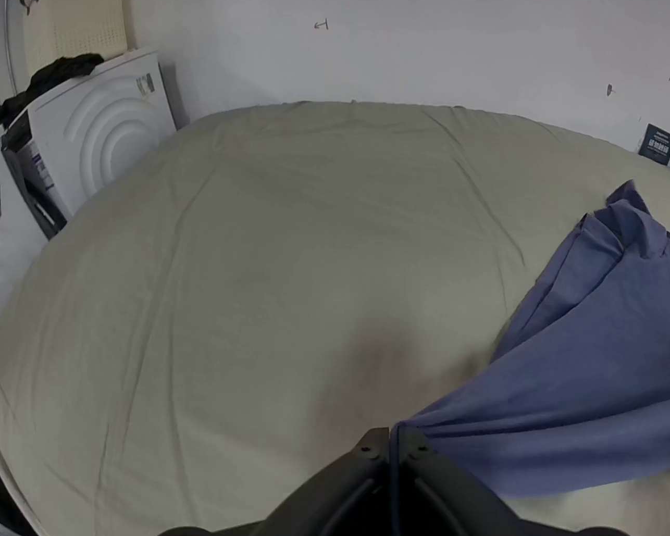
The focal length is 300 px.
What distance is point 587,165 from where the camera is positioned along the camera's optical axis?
46.5 cm

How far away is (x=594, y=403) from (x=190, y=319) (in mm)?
363

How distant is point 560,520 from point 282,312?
0.913ft

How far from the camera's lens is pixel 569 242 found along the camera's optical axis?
0.285 meters

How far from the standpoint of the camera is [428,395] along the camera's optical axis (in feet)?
0.629

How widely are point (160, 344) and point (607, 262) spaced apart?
0.499 metres

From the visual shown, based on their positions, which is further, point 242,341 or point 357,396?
point 242,341

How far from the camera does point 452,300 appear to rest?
9.81 inches

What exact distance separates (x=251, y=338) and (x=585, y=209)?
1.604ft

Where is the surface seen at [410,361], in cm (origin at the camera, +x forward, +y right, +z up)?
(21.4, 5.7, -7.2)

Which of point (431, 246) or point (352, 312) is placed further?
point (431, 246)

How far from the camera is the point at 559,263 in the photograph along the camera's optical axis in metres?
0.262

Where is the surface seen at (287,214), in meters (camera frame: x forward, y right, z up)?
(0.374, -0.061, 0.067)

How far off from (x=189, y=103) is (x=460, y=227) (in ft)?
4.079

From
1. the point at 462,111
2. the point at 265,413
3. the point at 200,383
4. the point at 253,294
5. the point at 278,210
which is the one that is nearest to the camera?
the point at 265,413

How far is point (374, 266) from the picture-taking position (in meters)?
0.290

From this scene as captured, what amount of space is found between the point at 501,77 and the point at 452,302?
90.8 cm

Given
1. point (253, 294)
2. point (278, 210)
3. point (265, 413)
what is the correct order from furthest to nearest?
point (278, 210)
point (253, 294)
point (265, 413)

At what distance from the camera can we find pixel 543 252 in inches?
11.03

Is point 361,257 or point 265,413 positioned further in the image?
point 361,257

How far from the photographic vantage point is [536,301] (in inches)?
9.08

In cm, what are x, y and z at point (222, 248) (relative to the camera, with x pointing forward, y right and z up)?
(34.3, -13.4, 2.5)

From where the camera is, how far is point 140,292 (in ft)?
1.028
